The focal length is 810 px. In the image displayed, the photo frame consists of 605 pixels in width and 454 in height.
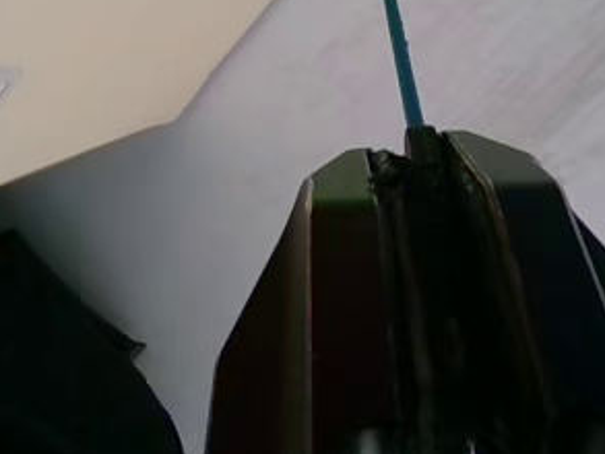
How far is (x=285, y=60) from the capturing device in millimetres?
737

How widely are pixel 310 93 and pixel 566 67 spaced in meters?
0.230

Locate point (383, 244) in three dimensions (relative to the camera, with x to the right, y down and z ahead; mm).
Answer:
(7, 1, 69)

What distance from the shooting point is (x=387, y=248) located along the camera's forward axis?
69 millimetres

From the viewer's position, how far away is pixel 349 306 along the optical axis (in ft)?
0.211

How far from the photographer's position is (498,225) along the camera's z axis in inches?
2.70

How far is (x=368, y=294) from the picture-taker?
65 mm

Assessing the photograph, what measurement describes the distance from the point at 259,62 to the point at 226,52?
32 millimetres

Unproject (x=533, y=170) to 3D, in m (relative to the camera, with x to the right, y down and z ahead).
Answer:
(0.022, -0.005, 0.075)

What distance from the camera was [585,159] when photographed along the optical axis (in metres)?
0.659

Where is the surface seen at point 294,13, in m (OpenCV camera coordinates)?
(-0.008, -0.192, 0.716)

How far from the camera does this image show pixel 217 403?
6.5 centimetres

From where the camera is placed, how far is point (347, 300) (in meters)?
0.065

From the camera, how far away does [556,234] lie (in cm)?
6.8
